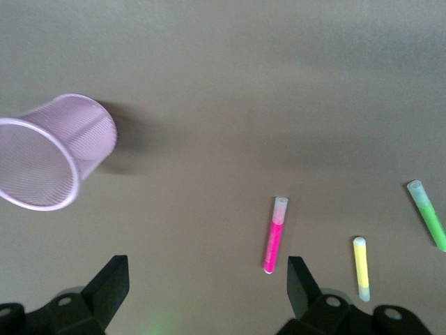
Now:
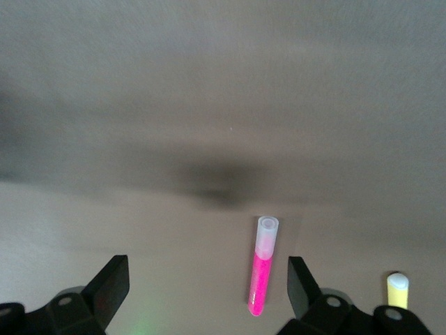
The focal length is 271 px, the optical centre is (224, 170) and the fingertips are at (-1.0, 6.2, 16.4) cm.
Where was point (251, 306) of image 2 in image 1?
[266, 264]
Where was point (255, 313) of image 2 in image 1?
[268, 271]
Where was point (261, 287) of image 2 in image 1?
[275, 248]
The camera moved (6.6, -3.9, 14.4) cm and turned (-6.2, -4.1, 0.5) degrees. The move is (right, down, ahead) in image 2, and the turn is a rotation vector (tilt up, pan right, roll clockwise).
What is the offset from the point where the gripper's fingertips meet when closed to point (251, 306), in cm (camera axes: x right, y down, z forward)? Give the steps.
Match in image 1: (266, 264)
Lens distortion: small
Corrected for the turn = (266, 264) rotated by (6.2, 4.1, -0.5) degrees = (285, 233)
Shift in y = 233 - 306 = -73 px
Pixels from centre = 233 - 170 = 63 px
Depth = (focal length × move down - pixels from centre × move ahead) / shift = (271 × (-3.9) - 63 × 14.4) / (-73) = (-1056.9 - 907.2) / (-73) = -1964.1 / (-73) = 26.9 cm
Right of the camera = (x - centre x) × depth / focal length = (251 - 224) × 26.9 / 271 = 2.7 cm
Down from the camera = (y - centre y) × depth / focal length = (306 - 170) × 26.9 / 271 = 13.5 cm
From the fingertips = (right, down, depth) - fingertips = (2.7, 13.5, 26.9) - (-1.0, 6.2, 16.4) = (3.7, 7.3, 10.5) cm
If I closed now, would that point be between the fingertips? no
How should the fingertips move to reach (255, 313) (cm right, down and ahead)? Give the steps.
Match in image 1: (268, 271)
Lens distortion: small
Corrected for the turn = (268, 271) rotated by (6.2, 4.1, -0.5) degrees = (287, 239)
Shift in y = 239 - 313 = -74 px
Pixels from centre = 239 - 170 = 69 px
Depth = (focal length × move down - pixels from centre × move ahead) / shift = (271 × (-3.9) - 69 × 14.4) / (-74) = (-1056.9 - 993.6) / (-74) = -2050.5 / (-74) = 27.7 cm
Right of the camera ≈ 3.1 cm
Down from the camera ≈ 14.8 cm
From the fingertips = (right, down, depth) - fingertips = (3.1, 14.8, 27.7) - (-1.0, 6.2, 16.4) = (4.1, 8.6, 11.3) cm
If I closed now, would that point be between the fingertips? no
